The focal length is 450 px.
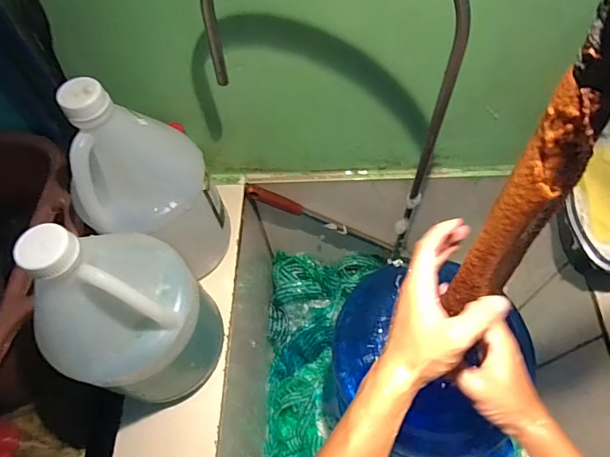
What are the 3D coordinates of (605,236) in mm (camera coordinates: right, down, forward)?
(375, 10, 544)

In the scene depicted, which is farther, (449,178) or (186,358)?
(449,178)

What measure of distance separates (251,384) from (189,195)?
1.664ft

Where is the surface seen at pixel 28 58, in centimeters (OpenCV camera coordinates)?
(-30.9, -19.1, 50.7)

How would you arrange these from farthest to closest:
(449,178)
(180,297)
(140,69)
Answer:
(449,178)
(140,69)
(180,297)

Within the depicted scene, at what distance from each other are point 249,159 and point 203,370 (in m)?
0.330

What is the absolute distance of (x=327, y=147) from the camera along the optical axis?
2.235 ft

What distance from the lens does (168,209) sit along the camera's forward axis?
49.5cm

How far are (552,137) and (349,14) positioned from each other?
32.2 centimetres

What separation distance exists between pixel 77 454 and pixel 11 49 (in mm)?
522

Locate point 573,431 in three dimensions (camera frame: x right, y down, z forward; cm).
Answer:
(39.9, 30.2, 65.3)

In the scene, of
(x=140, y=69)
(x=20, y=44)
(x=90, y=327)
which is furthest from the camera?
(x=140, y=69)

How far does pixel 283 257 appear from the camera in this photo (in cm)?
95.8

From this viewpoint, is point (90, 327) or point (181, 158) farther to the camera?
point (181, 158)

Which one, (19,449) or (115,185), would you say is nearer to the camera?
(115,185)

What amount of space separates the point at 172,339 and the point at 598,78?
15.30 inches

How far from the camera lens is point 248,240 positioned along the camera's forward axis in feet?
3.028

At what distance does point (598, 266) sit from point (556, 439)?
0.765 ft

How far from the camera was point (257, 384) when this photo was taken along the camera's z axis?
884 millimetres

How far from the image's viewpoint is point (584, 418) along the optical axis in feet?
2.073

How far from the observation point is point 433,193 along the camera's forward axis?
733mm

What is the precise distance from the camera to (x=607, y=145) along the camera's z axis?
1.963ft

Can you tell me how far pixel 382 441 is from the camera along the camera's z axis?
1.185ft
